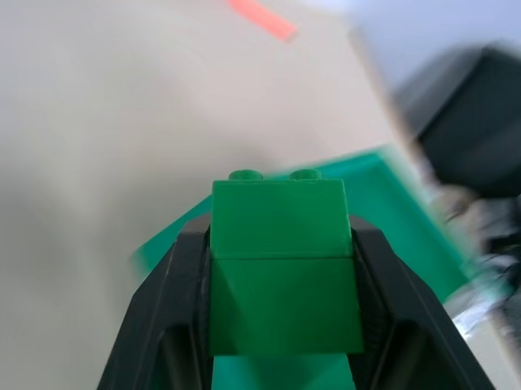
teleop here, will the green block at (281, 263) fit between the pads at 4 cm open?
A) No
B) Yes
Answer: B) Yes
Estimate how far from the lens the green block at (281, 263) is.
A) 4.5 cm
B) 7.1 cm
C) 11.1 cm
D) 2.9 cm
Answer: B) 7.1 cm
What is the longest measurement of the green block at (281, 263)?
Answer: 3.1 cm.
